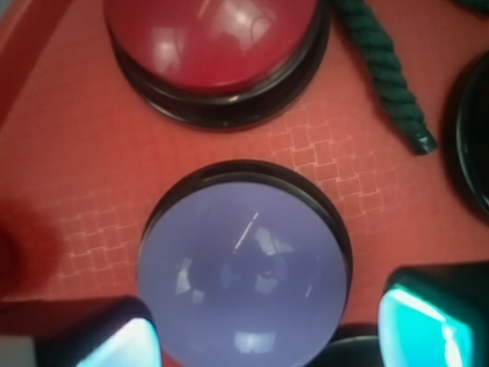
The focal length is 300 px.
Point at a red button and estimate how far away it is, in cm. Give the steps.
Pixel: (209, 37)
Endpoints: (115, 38), (302, 38)
Size in pixels = 302 − 115 = 187 px
True size ≈ 6.0 cm
Depth = focal length × true size / size in pixels = 300 × 6.0 / 187 = 9.6 cm
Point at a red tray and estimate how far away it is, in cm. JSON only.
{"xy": [87, 158], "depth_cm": 12.5}
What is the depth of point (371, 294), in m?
0.131
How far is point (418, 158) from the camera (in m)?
0.127
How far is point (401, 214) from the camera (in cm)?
12.9
